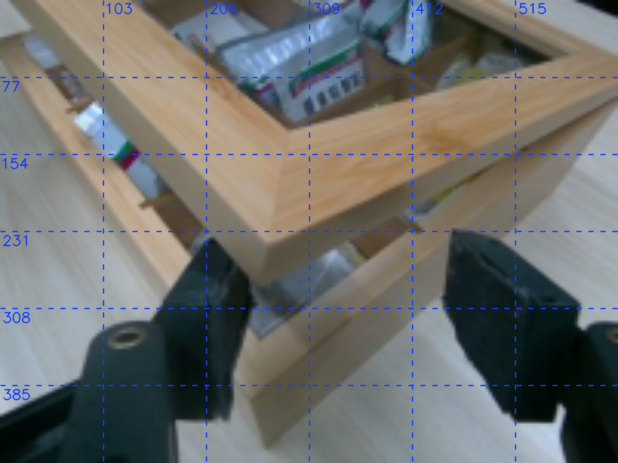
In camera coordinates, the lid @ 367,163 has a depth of 88 millimetres.
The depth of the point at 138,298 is 211 millimetres.
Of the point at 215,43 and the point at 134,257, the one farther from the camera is the point at 215,43.
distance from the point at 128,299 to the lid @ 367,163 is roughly 167 millimetres
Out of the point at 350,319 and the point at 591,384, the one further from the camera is the point at 350,319.
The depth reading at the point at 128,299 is 210 millimetres.
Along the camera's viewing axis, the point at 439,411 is 182 millimetres out.
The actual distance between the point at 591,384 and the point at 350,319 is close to 74 millimetres.
